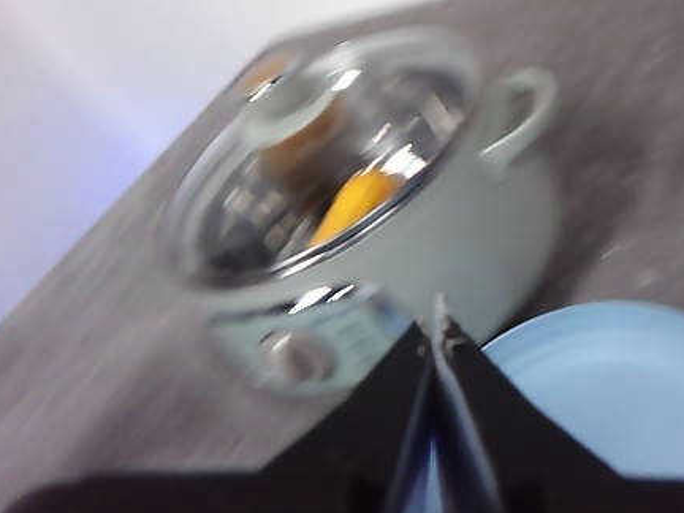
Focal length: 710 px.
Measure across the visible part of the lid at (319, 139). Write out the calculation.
Real size ≈ 23.0 cm
Endpoints: (171, 251), (456, 37)
Size in the image = √((456 − 171)² + (251 − 37)²) = 356 px
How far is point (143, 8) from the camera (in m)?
1.155
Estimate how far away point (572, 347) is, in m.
0.402
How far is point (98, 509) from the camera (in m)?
0.054
